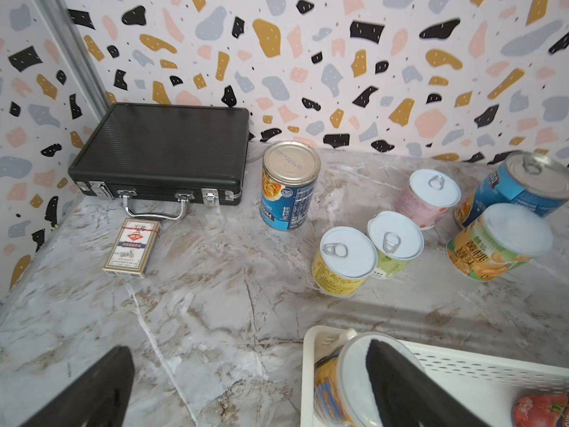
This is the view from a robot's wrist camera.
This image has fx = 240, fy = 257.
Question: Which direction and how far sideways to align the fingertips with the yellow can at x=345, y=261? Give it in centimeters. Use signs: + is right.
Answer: +12.5

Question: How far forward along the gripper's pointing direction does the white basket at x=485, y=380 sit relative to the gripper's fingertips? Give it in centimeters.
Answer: 11.9

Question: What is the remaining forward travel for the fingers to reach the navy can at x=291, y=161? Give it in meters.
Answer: 0.288

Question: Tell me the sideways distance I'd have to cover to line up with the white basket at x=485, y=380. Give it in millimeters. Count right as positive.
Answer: +287

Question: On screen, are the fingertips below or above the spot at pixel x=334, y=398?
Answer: above

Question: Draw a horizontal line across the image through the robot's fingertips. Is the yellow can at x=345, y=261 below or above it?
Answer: above

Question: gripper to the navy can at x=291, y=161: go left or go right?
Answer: right

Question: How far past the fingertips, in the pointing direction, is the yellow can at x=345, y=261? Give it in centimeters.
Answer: 19.9

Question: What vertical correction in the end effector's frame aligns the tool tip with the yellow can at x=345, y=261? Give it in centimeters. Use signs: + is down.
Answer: +10.5

